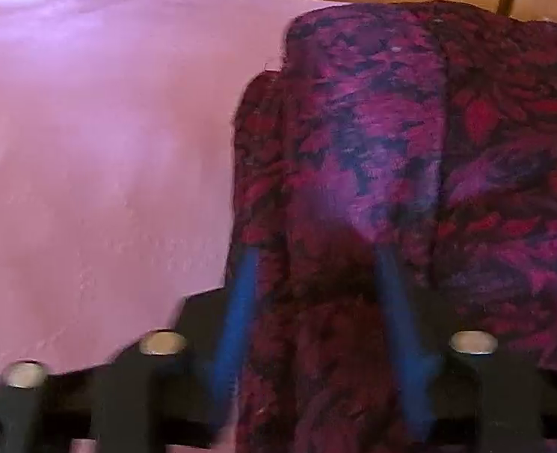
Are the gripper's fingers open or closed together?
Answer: The gripper's fingers are open, with a gap between them.
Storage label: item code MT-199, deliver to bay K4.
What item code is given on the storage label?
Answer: MT-199
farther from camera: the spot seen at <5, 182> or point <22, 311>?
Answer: spot seen at <5, 182>
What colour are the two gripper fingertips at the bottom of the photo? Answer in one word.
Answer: Blue
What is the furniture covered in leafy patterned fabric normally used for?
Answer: Sitting on
